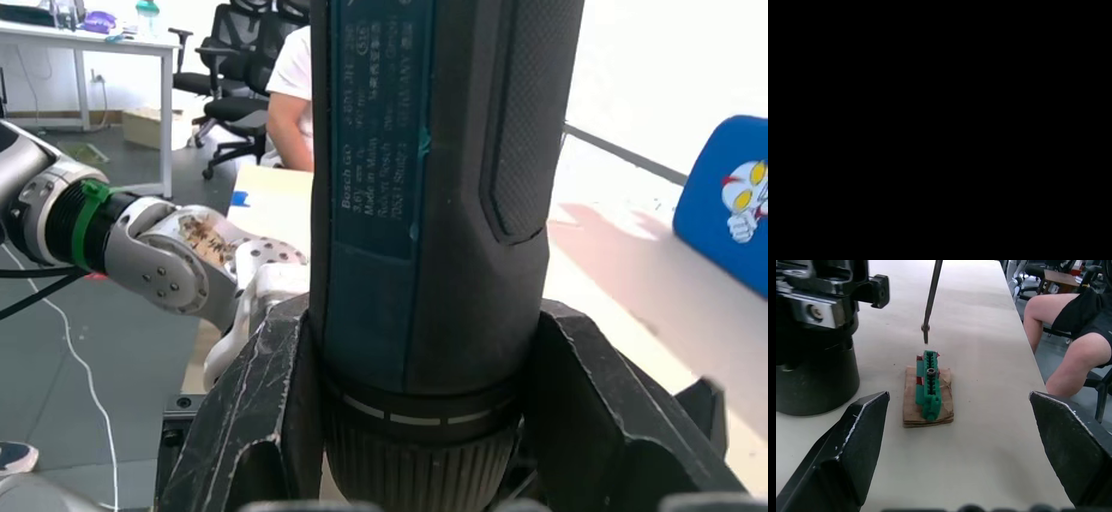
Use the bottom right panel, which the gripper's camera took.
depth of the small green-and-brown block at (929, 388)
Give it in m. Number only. 0.115
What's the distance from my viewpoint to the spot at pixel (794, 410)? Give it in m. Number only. 0.103
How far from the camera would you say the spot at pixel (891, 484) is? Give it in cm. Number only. 8.6
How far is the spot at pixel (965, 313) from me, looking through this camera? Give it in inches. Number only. 9.3
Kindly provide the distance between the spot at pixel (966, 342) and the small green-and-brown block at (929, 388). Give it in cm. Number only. 8.6
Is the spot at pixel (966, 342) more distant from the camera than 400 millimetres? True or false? False.
